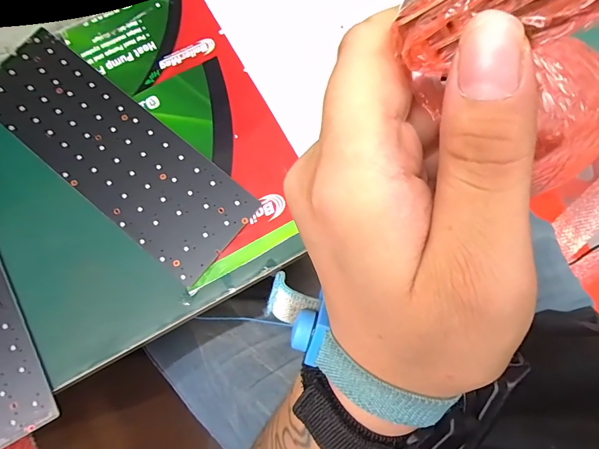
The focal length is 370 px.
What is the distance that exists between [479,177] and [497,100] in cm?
1.8

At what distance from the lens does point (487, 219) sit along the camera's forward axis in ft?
0.275

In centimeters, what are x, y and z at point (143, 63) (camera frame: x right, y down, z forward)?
(-14.9, -15.5, 36.8)

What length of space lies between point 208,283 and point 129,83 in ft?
0.682

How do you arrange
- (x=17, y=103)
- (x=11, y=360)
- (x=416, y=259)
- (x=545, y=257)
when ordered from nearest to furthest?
(x=416, y=259)
(x=11, y=360)
(x=17, y=103)
(x=545, y=257)

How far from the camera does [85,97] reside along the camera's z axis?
363 mm

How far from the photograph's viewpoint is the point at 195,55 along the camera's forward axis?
0.368 metres

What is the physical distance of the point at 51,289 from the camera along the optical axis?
1.127ft

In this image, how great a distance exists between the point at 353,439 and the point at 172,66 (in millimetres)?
357

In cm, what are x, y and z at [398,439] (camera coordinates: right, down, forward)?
(3.9, 8.4, 14.3)

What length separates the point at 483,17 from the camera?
81 millimetres

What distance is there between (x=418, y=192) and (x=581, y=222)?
108.9 cm

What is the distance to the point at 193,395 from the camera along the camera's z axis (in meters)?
0.471

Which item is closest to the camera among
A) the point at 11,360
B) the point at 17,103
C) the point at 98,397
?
the point at 11,360

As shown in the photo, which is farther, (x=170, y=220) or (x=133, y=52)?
(x=133, y=52)

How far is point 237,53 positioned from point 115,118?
0.130 meters

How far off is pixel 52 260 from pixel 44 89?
16.2 centimetres

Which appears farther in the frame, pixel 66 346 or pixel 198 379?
pixel 198 379

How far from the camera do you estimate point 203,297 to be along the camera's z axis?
31.7cm

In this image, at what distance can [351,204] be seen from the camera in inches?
3.70

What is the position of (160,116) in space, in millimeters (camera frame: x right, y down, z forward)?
(-128, -100, 354)

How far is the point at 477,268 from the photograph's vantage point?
85mm

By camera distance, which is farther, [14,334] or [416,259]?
[14,334]
